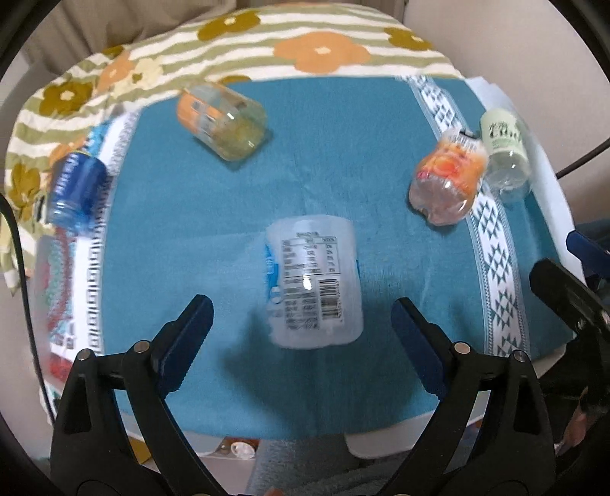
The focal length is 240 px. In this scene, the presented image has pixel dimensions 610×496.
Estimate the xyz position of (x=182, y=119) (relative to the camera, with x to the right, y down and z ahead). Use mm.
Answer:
(-120, -112, 189)

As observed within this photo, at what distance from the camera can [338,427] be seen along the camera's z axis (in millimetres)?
140

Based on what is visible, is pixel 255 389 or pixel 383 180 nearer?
pixel 255 389

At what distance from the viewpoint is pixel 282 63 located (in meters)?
0.53

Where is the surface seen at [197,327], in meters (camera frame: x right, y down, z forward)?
(-0.046, 0.041, 0.088)

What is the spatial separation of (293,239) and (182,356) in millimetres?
84

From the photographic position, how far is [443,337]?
2.87 inches

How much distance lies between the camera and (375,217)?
197mm

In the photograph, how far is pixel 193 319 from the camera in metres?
0.09

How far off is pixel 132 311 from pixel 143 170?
0.508 feet

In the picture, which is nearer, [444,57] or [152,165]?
[152,165]

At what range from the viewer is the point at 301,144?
0.22 metres

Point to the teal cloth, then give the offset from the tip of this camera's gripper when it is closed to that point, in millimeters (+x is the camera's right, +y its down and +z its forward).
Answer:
(305,153), offset (2, -112, 87)

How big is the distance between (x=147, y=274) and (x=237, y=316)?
0.320 ft

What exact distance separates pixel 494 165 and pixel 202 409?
36.4 centimetres

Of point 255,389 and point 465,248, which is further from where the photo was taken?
point 465,248

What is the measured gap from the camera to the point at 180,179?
0.693ft

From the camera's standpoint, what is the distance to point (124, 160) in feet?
0.73
